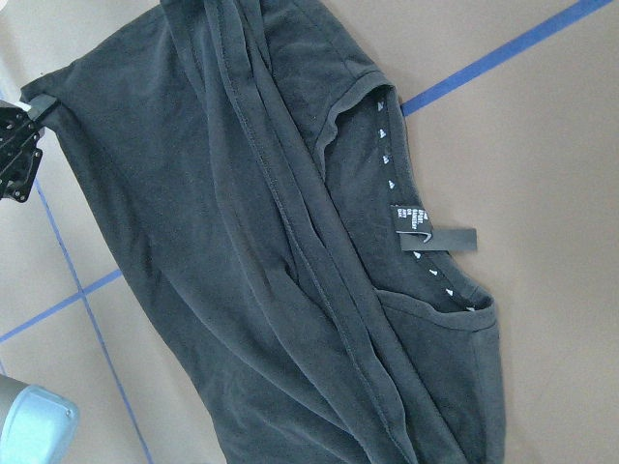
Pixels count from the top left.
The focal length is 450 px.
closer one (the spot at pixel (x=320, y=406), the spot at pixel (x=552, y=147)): The spot at pixel (x=552, y=147)
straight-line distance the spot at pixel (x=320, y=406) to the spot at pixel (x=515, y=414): 16.7 cm
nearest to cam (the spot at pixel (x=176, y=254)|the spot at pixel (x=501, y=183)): The spot at pixel (x=501, y=183)
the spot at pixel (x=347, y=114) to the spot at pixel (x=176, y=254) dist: 25.4 cm
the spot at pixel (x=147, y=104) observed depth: 47.3 cm
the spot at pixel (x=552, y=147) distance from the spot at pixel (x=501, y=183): 3.9 cm
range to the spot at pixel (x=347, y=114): 35.9 cm
